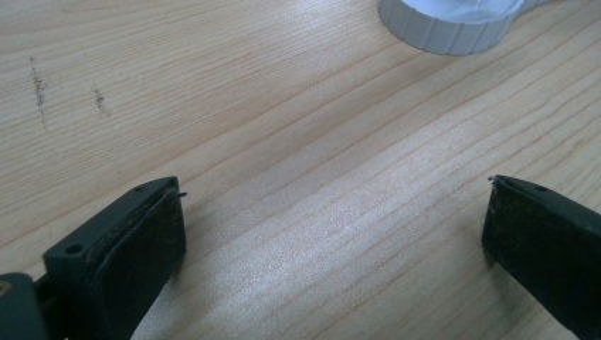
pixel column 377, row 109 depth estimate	4.7 in
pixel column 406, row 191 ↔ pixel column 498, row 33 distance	3.2 in
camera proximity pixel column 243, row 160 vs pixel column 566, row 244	Pixel column 566, row 244
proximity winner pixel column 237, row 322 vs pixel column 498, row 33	Pixel column 237, row 322
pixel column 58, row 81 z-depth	5.0 in
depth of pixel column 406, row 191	4.1 in
